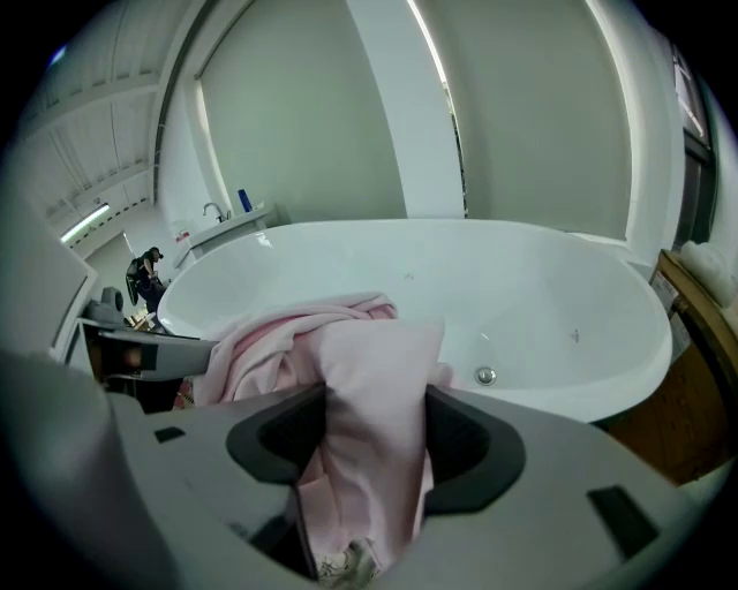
Checking: how far is the surface at <522, 205> from my camera right now? Give it in centimetres. Reply in plain English.
Answer:
51.4 cm or so.
Relative to the surface at <232, 244>, how far back does the surface at <317, 166> sit? Give it in centimetres. Reply in plain English.
Answer:
I'd say 10.0 cm.
I want to know how far the surface at <361, 261> is from the camera. Give it in centimetres. Reply in plain English.
Answer:
It's roughly 73.2 cm from the lens.
What's the 3D distance the surface at <232, 244> to the surface at <522, 205>? Give it in centimetres. Reply in plain English.
Answer:
Roughly 125.3 cm.
Looking from the camera, how much further away is the surface at <343, 181> than the surface at <514, 243>? Give it in centimetres. Reply in plain English.
Answer:
by 29.6 cm
